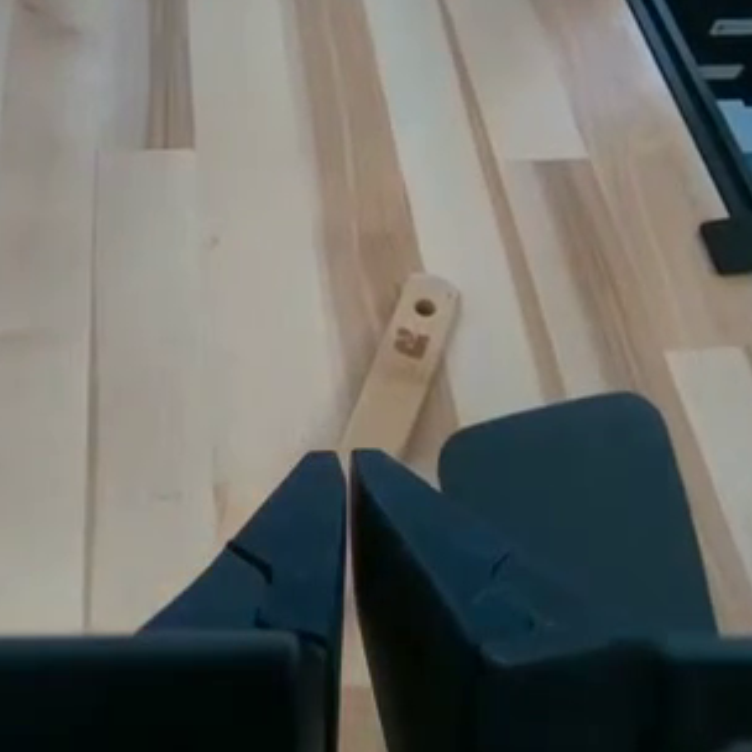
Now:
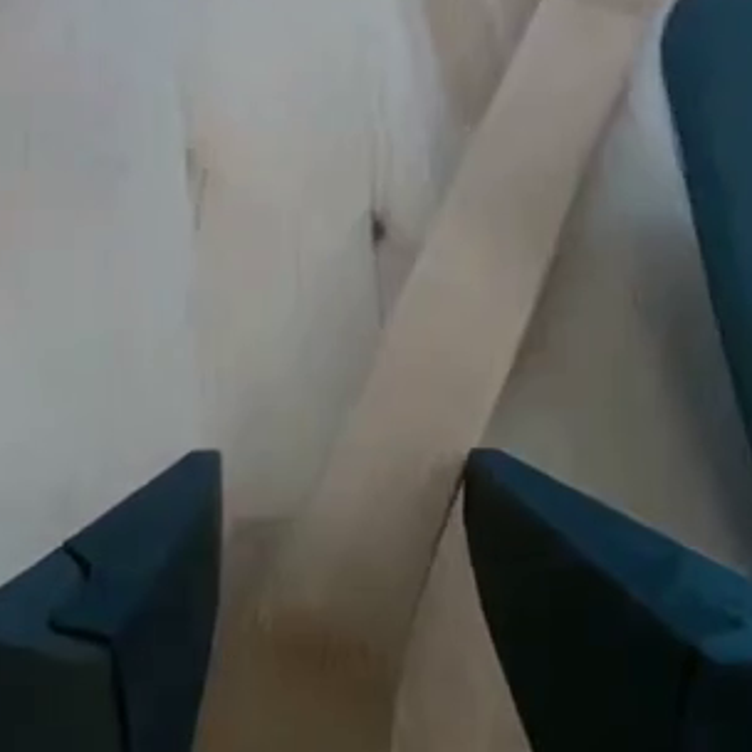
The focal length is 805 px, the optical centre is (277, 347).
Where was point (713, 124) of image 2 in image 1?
[464, 500]
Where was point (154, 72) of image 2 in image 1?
[197, 441]
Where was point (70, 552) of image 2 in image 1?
on the gripper
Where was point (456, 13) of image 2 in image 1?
[365, 395]
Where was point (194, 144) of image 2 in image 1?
[218, 483]
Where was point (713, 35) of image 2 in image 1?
[463, 455]
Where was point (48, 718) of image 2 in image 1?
on the gripper
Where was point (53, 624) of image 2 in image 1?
on the gripper
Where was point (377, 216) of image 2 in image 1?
hidden
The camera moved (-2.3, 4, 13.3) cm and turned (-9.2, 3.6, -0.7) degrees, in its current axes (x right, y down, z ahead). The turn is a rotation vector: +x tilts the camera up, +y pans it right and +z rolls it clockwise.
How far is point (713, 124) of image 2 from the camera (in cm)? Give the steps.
Same point in image 1: (464, 500)
Lens distortion: small
Without the rotation = (464, 500) rotated by (9.2, -3.6, 0.7) degrees = (408, 370)
Parallax in x = 408 - 713 = -305 px
Pixels from centre = 408 - 277 = 131 px
Depth = (focal length * move right - pixels from centre * move ahead) / parallax = (805 * (-2.3) - 131 * 13.3) / (-305) = (-1851.5 - 1742.3) / (-305) = -3593.8 / (-305) = 11.8 cm
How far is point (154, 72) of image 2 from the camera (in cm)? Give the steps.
Same point in image 1: (197, 441)
Lens distortion: small
Without the rotation = (197, 441) rotated by (9.2, -3.6, 0.7) degrees = (146, 310)
Parallax in y = 310 - 72 = 238 px
Pixels from centre = 310 - 347 = -37 px
Depth = (focal length * move down - pixels from centre * move ahead) / parallax = (805 * 4 - (-37) * 13.3) / 238 = (3220 - (-492.1)) / 238 = 3712.1 / 238 = 15.6 cm
